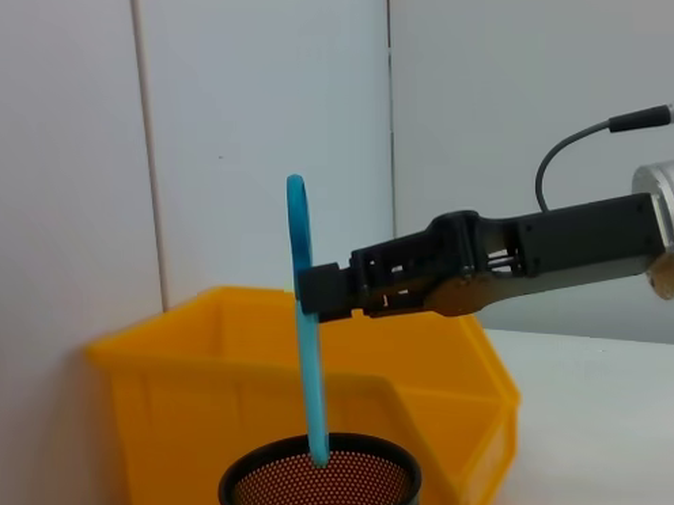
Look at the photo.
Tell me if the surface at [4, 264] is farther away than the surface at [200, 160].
No

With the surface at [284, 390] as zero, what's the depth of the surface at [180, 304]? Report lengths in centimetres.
13.0

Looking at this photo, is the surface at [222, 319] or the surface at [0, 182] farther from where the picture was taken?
surface at [222, 319]

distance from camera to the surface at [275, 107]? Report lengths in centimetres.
65.5

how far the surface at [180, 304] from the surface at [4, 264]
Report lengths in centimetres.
14.5

